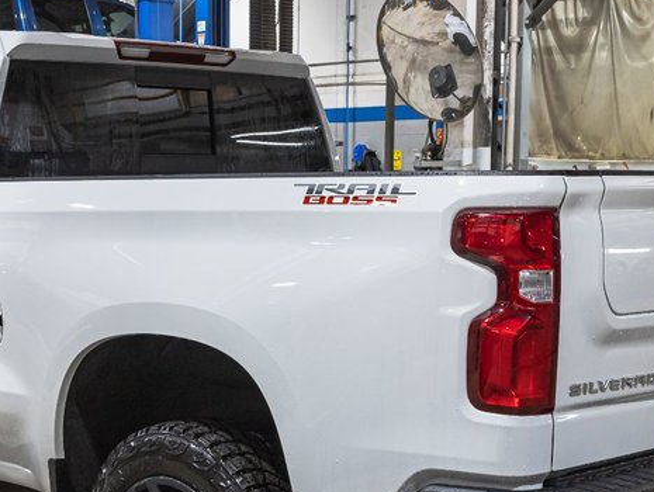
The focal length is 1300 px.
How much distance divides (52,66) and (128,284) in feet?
3.81

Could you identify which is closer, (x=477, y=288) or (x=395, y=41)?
(x=477, y=288)

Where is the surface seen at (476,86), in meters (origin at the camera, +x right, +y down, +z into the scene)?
(0.82, -0.88, 7.40)

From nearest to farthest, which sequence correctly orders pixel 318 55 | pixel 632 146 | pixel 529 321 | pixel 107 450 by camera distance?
pixel 529 321
pixel 107 450
pixel 632 146
pixel 318 55

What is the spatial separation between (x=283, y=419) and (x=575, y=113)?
8.97 m

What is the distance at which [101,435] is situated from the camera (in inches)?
140

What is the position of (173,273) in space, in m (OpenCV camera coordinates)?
(-0.37, 0.07, 3.09)

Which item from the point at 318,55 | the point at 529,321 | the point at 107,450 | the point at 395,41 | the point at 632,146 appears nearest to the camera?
the point at 529,321

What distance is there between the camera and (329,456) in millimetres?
2791

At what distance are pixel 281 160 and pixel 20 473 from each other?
5.34ft

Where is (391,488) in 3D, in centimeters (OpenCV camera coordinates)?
(13, 51, 270)

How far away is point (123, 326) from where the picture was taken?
3.21 m

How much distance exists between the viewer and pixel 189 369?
3409 millimetres

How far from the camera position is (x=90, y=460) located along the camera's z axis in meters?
3.53

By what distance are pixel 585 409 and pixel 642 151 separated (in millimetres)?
10269

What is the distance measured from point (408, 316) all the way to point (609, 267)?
16.6 inches

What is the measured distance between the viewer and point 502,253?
258 cm

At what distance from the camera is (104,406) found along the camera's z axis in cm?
355

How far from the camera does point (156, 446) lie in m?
3.13

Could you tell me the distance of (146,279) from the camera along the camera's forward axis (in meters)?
3.15

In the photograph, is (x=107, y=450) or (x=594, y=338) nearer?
(x=594, y=338)

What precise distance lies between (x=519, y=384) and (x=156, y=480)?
102 centimetres

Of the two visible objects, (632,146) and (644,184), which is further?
(632,146)
